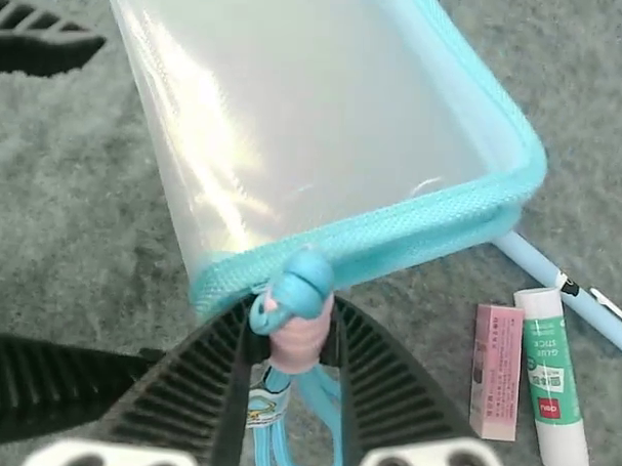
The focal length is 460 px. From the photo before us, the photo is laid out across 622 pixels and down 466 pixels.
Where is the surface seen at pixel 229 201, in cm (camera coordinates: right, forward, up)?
(-3.4, 19.4, 1.3)

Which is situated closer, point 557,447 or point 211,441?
point 211,441

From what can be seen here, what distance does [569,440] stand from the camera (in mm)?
203

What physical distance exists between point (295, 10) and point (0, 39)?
0.475 ft

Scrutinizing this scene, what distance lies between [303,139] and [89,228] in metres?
0.104

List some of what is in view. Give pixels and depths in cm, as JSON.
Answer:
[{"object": "pink eraser", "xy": [496, 369], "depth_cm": 20.5}, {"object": "green-labelled glue stick", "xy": [552, 382], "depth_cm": 20.6}, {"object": "pale blue pen", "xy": [570, 291], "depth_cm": 21.8}]

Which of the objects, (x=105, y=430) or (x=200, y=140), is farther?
(x=200, y=140)

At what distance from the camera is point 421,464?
7.4 centimetres

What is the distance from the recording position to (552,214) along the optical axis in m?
0.230

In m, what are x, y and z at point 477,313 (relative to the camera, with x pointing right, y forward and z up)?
(0.080, 0.221, -0.039)

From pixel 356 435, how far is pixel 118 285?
0.159m

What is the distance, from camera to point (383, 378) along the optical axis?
0.097 metres

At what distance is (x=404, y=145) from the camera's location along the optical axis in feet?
0.681

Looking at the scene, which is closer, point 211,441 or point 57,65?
point 211,441

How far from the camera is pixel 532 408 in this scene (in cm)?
22.0

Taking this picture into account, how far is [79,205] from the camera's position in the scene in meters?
0.212

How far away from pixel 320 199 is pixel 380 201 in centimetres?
2.7

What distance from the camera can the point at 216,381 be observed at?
96mm
